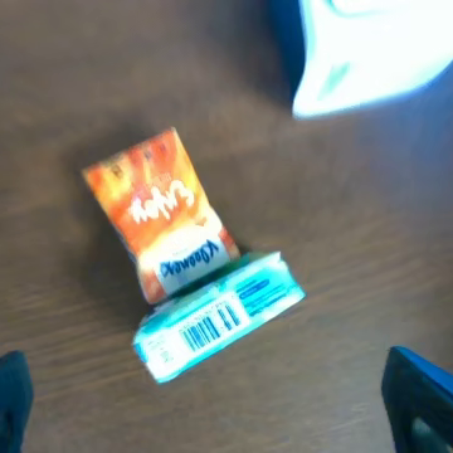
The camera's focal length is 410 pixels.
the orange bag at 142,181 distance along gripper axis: 5 inches
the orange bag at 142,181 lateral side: left
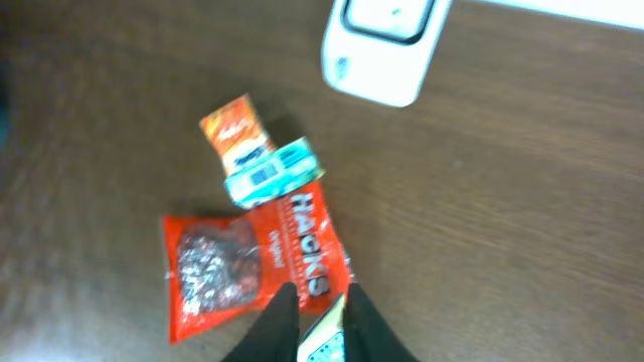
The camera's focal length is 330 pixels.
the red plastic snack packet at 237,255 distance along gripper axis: 6 inches
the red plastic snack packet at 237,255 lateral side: left
